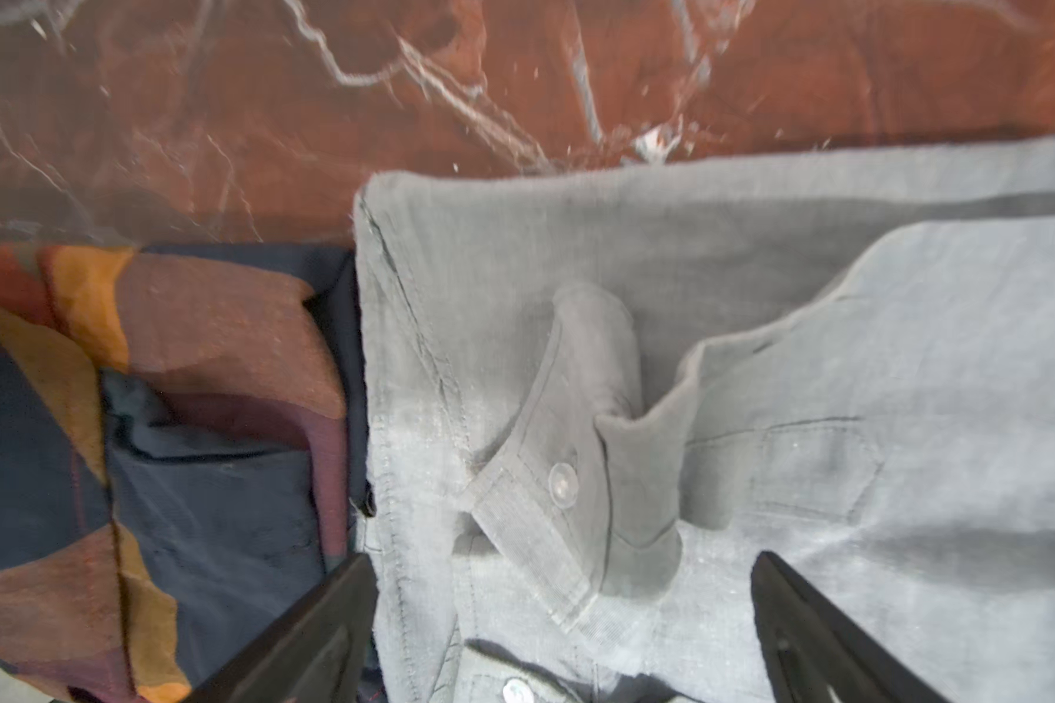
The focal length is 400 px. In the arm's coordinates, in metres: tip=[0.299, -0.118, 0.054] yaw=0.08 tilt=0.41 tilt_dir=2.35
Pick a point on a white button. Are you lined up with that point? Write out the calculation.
White button: pixel (562, 474)
Going straight down, the gripper lands at: (590, 498)
Gap right in the picture ≈ -0.004 m
Gap up in the picture ≈ 0.016 m
Picture right, in the arm's axes = (cos(yaw), sin(yaw)) = (cos(0.08), sin(0.08)) = (0.997, 0.080)
Picture up, in the arm's axes = (-sin(yaw), cos(yaw)) = (-0.080, 0.997)
Move = gap right * picture right + gap up * picture up = -0.004 * (0.997, 0.080) + 0.016 * (-0.080, 0.997) = (-0.005, 0.016) m
New position = tip + move = (0.299, -0.118) + (-0.005, 0.016) = (0.294, -0.102) m
Length of the move = sqrt((-0.005)^2 + 0.016^2) = 0.017 m
Lined up (within 0.02 m)? 0.017 < 0.02, so yes
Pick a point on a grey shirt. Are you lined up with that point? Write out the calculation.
Grey shirt: pixel (884, 425)
Going straight down, the gripper lands at: (590, 498)
Gap right in the picture ≈ 0.080 m
Gap up in the picture ≈ 0.031 m
Picture right, in the arm's axes = (cos(yaw), sin(yaw)) = (cos(0.08), sin(0.08)) = (0.997, 0.080)
Picture up, in the arm's axes = (-sin(yaw), cos(yaw)) = (-0.080, 0.997)
Move = gap right * picture right + gap up * picture up = 0.080 * (0.997, 0.080) + 0.031 * (-0.080, 0.997) = (0.077, 0.037) m
New position = tip + move = (0.299, -0.118) + (0.077, 0.037) = (0.376, -0.081) m
Length of the move = sqrt(0.077^2 + 0.037^2) = 0.085 m
Lined up (within 0.02 m)? 0.085 >= 0.02, so no
